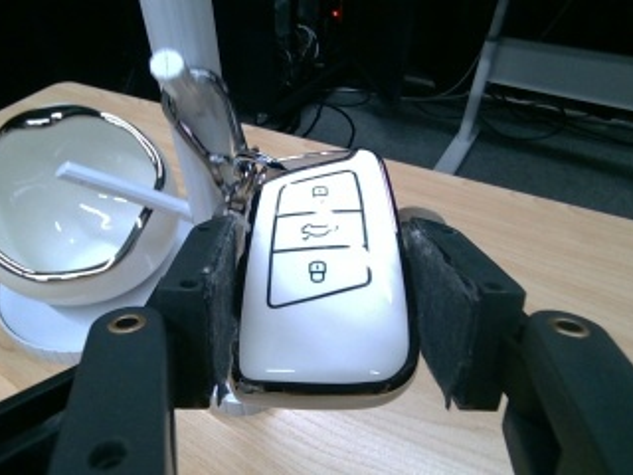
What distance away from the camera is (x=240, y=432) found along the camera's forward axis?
24.4 centimetres

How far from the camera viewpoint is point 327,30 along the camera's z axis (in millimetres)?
1750

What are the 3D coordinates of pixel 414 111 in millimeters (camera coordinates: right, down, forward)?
(406, -526, 1830)

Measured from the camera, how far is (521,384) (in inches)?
2.83

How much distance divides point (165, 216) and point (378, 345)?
21.8cm

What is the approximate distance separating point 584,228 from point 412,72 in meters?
1.778

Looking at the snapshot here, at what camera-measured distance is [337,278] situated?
0.314 ft

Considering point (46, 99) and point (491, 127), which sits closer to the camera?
point (46, 99)

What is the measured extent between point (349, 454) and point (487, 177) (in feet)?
4.690

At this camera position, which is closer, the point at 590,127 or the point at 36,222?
the point at 36,222

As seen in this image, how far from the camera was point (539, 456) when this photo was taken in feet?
0.220

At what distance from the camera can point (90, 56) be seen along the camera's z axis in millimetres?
1429

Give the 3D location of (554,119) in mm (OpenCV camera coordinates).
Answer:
(956, -474, 1794)

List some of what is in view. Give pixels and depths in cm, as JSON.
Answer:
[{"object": "white car key fob", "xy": [325, 282], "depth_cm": 9.5}]

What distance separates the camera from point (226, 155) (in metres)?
0.130

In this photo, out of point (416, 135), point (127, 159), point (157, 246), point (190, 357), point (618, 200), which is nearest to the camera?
point (190, 357)

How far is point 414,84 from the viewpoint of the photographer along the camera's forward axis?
1973 mm

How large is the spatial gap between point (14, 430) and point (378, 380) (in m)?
0.061
